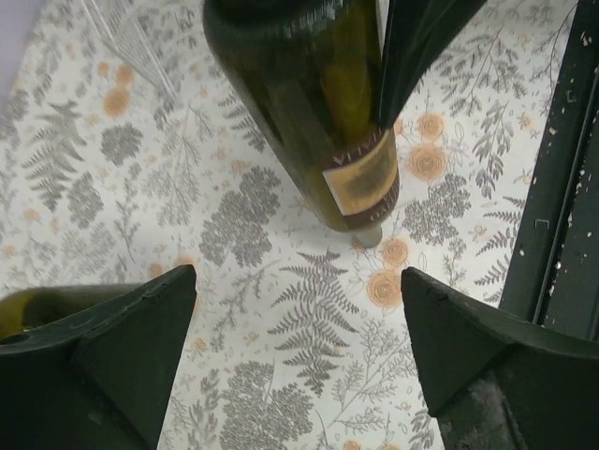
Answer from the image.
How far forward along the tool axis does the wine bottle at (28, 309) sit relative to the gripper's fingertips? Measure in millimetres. 38 mm
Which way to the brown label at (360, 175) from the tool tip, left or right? right
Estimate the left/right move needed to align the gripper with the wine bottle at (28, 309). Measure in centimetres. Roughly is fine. 19 cm to the left
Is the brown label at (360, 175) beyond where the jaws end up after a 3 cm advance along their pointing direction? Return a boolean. true
